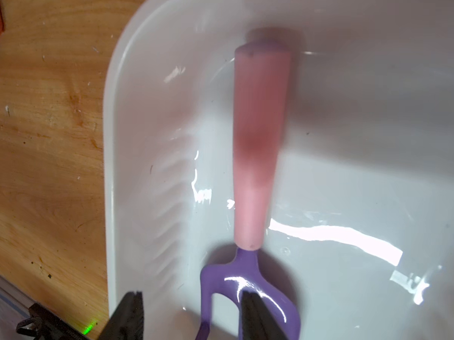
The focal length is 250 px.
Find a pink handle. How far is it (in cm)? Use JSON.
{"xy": [262, 58], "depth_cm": 10.9}
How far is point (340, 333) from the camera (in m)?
0.155
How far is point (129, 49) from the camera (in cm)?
9.1
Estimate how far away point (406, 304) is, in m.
0.133
